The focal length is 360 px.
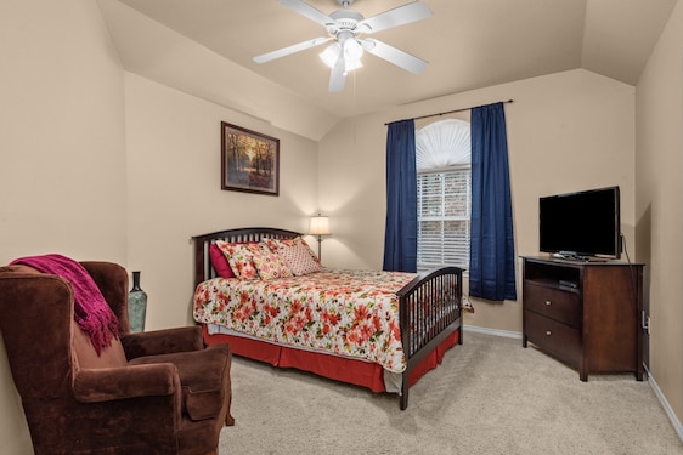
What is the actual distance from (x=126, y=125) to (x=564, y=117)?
13.3ft

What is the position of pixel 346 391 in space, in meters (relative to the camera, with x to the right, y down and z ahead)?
(0.03, 1.18, 2.60)

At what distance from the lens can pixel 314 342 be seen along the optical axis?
267 cm

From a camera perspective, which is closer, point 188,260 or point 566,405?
point 566,405

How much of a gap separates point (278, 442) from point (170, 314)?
181cm

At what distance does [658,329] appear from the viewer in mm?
2579

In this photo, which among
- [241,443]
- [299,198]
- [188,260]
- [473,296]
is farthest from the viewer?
[299,198]

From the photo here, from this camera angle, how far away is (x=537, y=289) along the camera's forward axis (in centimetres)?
338

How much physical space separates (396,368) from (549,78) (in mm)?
3324

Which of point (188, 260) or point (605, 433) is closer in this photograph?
point (605, 433)

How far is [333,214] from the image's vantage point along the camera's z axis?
5207mm

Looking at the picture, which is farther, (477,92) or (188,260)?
(477,92)

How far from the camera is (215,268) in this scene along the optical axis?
3.48 m

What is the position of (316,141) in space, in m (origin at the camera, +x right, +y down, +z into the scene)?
(-0.37, -1.25, 5.26)

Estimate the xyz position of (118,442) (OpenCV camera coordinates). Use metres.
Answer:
(-0.90, 0.86, 1.42)

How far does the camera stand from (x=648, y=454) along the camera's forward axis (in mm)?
1917

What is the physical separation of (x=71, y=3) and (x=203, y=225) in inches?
79.7

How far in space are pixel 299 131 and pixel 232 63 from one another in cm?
152

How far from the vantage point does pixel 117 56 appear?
2762 millimetres

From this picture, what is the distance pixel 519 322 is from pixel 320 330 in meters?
2.41

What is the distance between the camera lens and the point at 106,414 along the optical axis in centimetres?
141

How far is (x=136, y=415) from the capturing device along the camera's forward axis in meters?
1.42

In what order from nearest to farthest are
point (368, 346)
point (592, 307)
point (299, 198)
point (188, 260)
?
point (368, 346) → point (592, 307) → point (188, 260) → point (299, 198)
